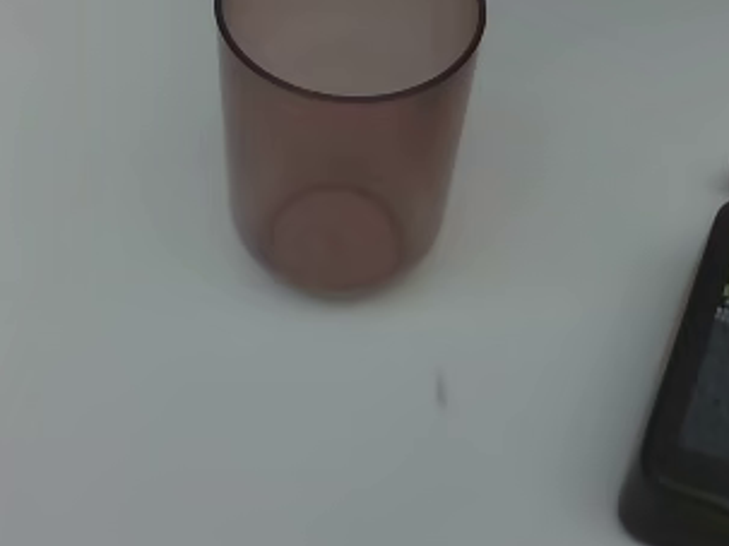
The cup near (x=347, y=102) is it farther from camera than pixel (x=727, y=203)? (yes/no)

no

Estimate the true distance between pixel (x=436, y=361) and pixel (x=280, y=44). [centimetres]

10

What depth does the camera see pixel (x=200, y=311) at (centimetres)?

43

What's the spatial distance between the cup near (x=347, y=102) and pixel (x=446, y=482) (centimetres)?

12

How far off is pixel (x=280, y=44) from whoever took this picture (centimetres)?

41

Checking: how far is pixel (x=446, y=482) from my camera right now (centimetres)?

41

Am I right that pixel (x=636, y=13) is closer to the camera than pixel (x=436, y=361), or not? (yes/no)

no

